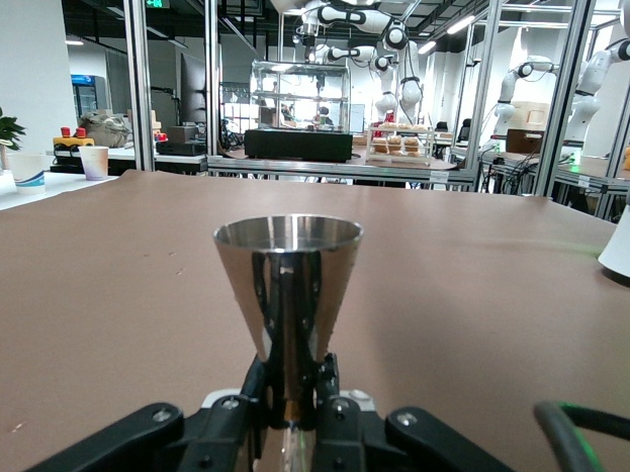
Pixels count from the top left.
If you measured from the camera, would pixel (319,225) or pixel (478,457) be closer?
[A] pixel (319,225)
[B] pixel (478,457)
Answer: [B] pixel (478,457)
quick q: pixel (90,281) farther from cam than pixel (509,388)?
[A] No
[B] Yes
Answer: [B] Yes
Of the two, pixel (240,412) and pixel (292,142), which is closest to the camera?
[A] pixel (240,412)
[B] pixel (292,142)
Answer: [A] pixel (240,412)
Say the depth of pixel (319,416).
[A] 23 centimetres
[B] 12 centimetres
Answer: [B] 12 centimetres
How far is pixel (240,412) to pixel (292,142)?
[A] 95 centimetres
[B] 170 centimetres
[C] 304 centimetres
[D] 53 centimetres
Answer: [B] 170 centimetres
